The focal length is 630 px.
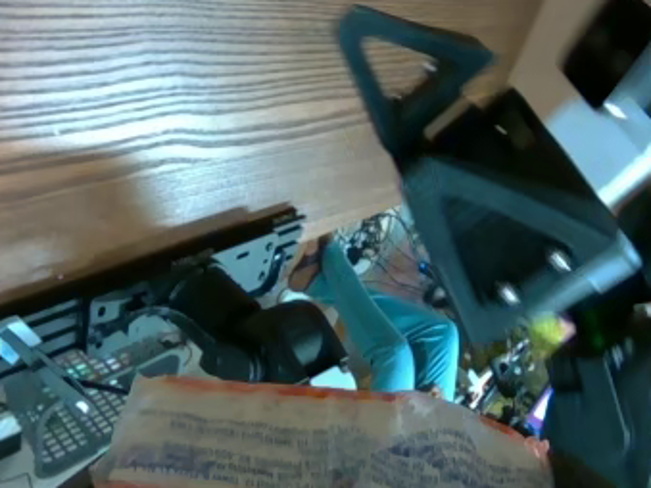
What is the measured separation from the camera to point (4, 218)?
39.6 centimetres

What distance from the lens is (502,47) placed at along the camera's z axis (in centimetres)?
77.2

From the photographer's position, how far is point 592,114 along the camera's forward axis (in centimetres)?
25.1

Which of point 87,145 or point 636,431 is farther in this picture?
point 87,145

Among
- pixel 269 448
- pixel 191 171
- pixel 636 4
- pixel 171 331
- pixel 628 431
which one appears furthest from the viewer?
pixel 171 331

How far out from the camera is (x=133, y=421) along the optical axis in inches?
3.46

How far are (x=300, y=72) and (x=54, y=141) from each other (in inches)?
8.43

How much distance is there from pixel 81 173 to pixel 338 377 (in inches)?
9.35

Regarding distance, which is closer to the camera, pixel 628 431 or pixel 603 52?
pixel 603 52

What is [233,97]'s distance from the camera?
19.06 inches

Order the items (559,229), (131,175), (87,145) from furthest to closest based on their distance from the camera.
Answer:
(131,175) > (87,145) > (559,229)

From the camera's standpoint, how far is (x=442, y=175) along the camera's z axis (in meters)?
0.191

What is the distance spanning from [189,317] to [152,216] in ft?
0.287

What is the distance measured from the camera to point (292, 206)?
634 millimetres

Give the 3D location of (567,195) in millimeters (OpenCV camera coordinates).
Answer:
(81, -16, 207)

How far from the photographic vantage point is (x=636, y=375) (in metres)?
0.309

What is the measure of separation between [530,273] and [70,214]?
33.0 centimetres

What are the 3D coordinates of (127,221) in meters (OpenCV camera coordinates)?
(-0.150, -0.016, 0.476)

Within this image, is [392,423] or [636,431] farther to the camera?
[636,431]

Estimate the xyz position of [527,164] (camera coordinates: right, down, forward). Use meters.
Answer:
(0.082, -0.032, 0.253)

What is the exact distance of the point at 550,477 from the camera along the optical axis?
0.280 ft

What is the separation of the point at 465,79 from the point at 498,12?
0.493m

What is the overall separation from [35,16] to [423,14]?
0.383 m
